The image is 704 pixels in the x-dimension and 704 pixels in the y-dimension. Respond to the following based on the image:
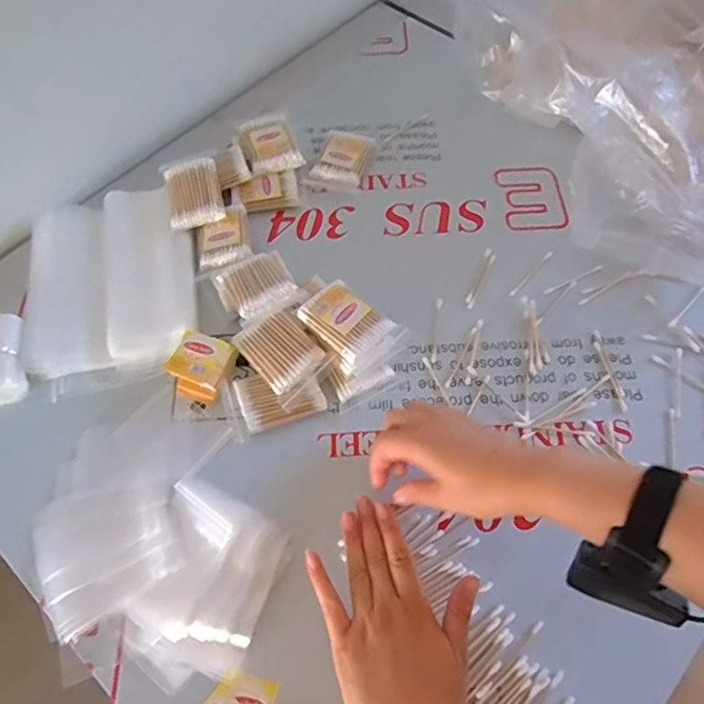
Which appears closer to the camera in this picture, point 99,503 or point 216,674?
point 216,674

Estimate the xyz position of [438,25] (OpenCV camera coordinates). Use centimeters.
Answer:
(11.8, -44.3, 79.2)

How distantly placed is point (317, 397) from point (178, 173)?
0.286 meters

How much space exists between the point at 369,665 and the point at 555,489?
17.2 cm

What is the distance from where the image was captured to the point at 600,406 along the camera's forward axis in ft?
1.726

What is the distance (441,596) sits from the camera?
1.491ft

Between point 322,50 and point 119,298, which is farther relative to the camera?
point 322,50

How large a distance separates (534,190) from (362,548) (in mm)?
431

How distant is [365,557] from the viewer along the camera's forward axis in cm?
45.4

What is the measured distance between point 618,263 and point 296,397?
36.7 centimetres

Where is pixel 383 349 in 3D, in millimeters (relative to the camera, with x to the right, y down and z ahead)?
(29, -2, 531)

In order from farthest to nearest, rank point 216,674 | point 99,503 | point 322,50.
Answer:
1. point 322,50
2. point 99,503
3. point 216,674

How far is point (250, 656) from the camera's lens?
1.433ft

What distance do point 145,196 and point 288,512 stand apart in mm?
375

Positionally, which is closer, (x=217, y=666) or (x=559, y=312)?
(x=217, y=666)

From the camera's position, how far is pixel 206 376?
51.3 centimetres

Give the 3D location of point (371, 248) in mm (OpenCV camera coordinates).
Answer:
(21, -111, 625)

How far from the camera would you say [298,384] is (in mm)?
521

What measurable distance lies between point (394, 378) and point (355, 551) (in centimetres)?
16.0

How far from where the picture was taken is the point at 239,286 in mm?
550

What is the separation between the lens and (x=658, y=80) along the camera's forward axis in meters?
0.474

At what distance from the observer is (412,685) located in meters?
0.377

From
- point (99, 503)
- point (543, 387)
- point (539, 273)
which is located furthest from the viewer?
point (539, 273)
